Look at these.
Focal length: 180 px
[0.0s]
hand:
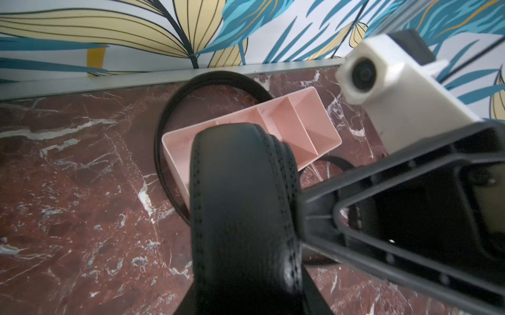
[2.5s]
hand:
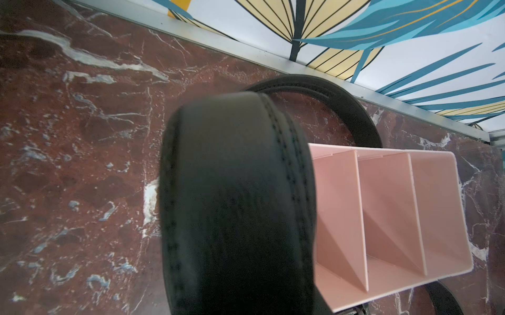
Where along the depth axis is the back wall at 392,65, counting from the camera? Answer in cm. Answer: around 25.4 cm
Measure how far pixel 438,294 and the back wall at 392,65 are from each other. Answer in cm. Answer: around 31.7 cm
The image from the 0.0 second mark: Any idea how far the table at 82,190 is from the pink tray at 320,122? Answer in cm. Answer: around 37.7 cm
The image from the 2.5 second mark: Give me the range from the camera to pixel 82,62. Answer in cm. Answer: around 16.1 cm
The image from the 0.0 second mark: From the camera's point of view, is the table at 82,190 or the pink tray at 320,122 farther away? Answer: the pink tray
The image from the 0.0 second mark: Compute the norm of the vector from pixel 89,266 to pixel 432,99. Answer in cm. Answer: around 34.0 cm
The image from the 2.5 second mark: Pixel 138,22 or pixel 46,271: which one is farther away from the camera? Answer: pixel 138,22
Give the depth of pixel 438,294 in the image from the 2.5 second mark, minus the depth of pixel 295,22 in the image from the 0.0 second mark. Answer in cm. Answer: -10.3 cm
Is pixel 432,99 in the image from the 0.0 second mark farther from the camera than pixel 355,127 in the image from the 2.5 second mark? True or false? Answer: false
